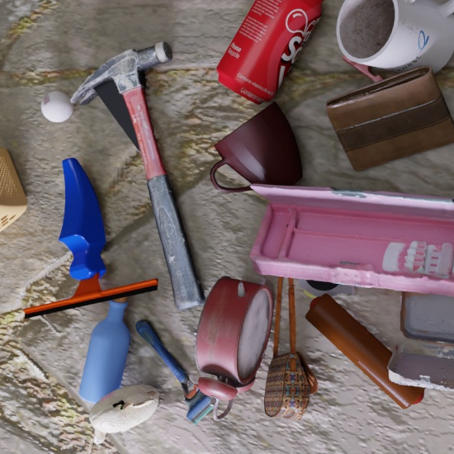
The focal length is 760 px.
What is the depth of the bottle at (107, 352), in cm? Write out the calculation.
Edge pixels: (118, 302), (96, 402)
Actual size across the view ≈ 12.6 cm
Size in the image = √((118 - 96)² + (402 - 302)²) = 102 px
Depth = focal length × actual size / size in the image = 760 × 12.6 / 102 = 93.9 cm
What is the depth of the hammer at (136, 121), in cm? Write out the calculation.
Edge pixels: (148, 46), (182, 310)
Actual size across the view ≈ 32.7 cm
Size in the image = √((182 - 148)² + (310 - 46)²) = 266 px
Depth = focal length × actual size / size in the image = 760 × 32.7 / 266 = 93.4 cm
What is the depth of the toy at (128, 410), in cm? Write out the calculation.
Edge pixels: (91, 425), (158, 391)
Actual size across the view ≈ 8.8 cm
Size in the image = √((158 - 91)² + (425 - 391)²) = 75 px
Depth = focal length × actual size / size in the image = 760 × 8.8 / 75 = 89.2 cm
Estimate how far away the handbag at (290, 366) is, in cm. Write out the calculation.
Edge pixels: (292, 279), (276, 416)
Actual size across the view ≈ 15.4 cm
Size in the image = √((292 - 276)² + (416 - 279)²) = 138 px
Depth = focal length × actual size / size in the image = 760 × 15.4 / 138 = 84.8 cm
